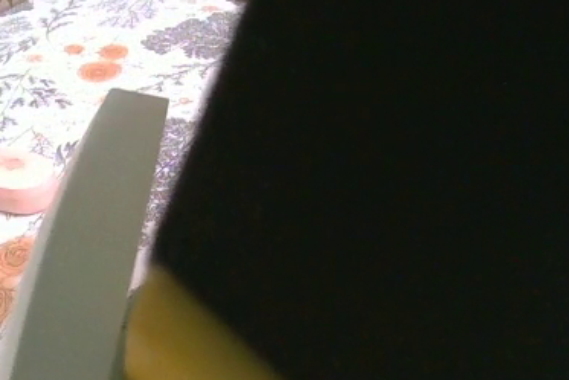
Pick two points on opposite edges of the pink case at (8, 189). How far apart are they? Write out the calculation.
Physical size: about 4.2 cm
Endpoints: (4, 211), (17, 150)
Apparent size = sqrt((17 - 4)^2 + (211 - 150)^2) = 62 px
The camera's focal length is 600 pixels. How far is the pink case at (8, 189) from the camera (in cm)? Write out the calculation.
Distance = focal length * physical size / apparent size = 600 * 4.2 / 62 = 40.6 cm
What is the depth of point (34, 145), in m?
0.445
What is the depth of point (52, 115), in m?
0.477
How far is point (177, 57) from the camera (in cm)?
55.9
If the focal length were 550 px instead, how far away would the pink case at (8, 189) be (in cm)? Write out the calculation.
Distance = focal length * physical size / apparent size = 550 * 4.2 / 62 = 37.3 cm
